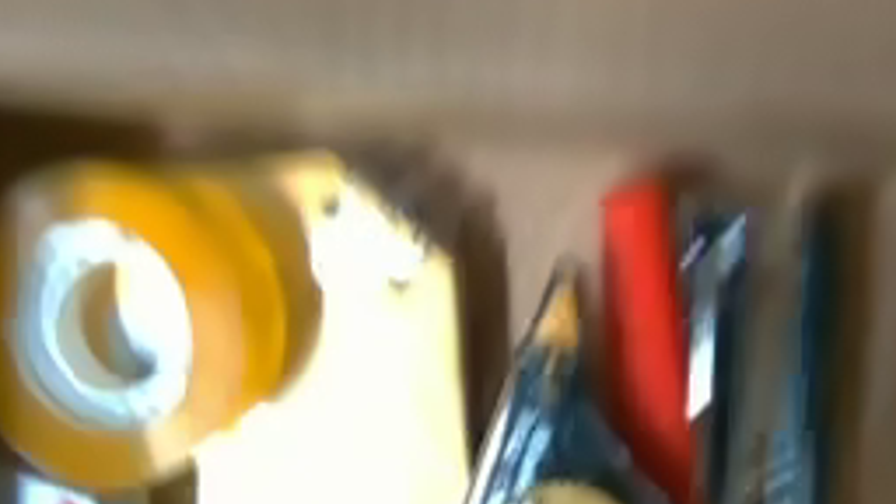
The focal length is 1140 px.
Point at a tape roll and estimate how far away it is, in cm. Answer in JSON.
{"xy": [120, 299], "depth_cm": 20.9}
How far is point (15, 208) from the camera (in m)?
0.205
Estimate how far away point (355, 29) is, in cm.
11.6
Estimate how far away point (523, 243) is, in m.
0.215
